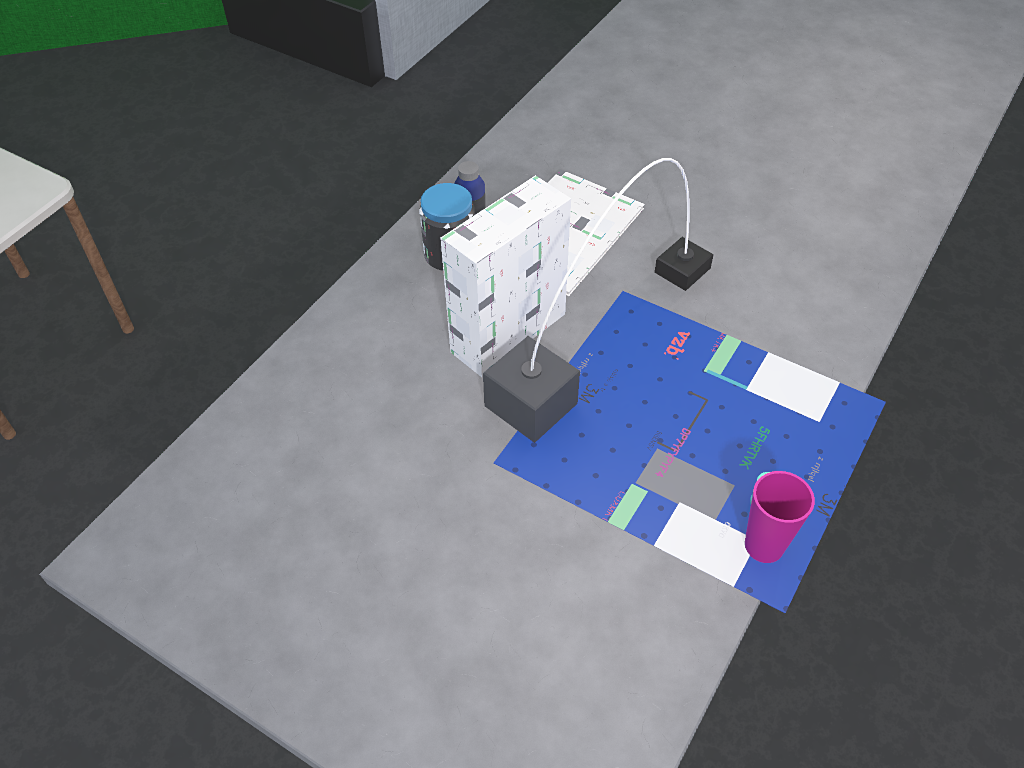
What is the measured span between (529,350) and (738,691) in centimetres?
97.1

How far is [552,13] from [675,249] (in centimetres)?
220.3

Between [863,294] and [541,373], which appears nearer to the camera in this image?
[541,373]

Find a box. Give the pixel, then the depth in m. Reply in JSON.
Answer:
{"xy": [506, 272], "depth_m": 1.222}

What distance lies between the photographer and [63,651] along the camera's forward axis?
1932mm

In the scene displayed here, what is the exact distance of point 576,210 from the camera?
60.13 inches

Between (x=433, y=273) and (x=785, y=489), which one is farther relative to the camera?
(x=433, y=273)

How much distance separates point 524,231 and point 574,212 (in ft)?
1.14

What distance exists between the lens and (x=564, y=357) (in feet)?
4.44

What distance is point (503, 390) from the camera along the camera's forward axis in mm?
1232

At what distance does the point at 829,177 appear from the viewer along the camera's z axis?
1.59 m

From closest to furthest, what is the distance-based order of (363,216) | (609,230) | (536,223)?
(536,223) → (609,230) → (363,216)

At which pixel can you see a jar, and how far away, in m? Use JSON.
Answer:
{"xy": [442, 217], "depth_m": 1.372}

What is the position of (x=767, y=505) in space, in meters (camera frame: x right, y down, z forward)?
(0.300, 0.142, 1.143)

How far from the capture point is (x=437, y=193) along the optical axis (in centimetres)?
140.0

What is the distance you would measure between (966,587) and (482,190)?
52.21 inches

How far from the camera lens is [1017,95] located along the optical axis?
304.7 cm

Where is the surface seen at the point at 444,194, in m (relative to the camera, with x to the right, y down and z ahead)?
(-0.097, -0.272, 1.398)

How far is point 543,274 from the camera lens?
1.29m
